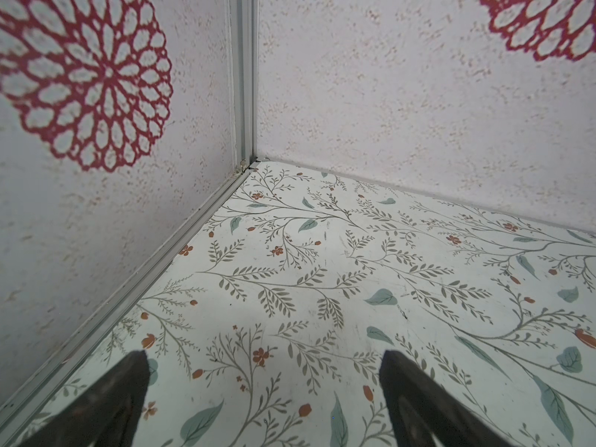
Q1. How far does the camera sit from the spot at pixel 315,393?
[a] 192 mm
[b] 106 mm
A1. a

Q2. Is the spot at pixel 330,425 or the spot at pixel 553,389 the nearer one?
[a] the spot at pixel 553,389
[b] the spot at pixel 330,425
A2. b

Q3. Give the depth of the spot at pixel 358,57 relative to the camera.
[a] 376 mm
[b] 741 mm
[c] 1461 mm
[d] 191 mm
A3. a

